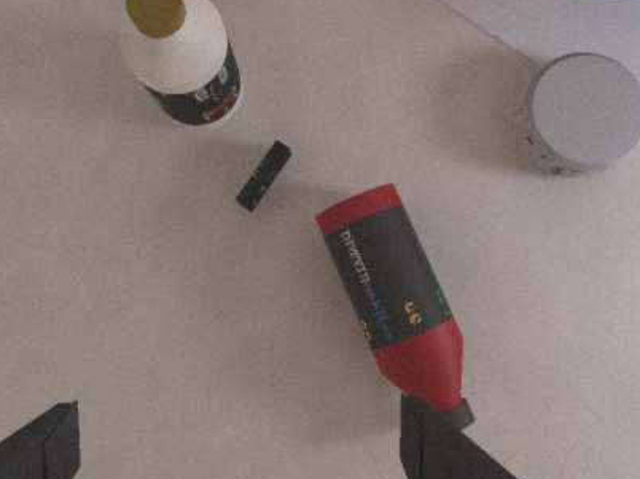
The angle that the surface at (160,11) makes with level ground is 0 degrees.
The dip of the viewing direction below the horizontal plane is 85 degrees.
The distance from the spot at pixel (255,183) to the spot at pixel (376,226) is 0.094 meters.
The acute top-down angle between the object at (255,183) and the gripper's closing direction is 55 degrees.
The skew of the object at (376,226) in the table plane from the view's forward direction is 26 degrees.
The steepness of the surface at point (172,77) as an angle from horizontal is 59 degrees.
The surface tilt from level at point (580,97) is 0 degrees.
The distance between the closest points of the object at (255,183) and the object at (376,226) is 0.042 meters.
